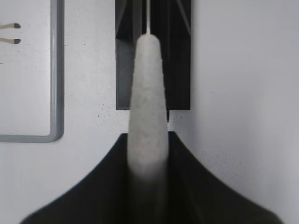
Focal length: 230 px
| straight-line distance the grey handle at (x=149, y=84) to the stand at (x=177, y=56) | 0.14 meters |
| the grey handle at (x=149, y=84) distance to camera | 0.10 meters |
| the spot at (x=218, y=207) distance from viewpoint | 0.06 meters |
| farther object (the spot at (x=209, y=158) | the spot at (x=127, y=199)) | the spot at (x=209, y=158) |
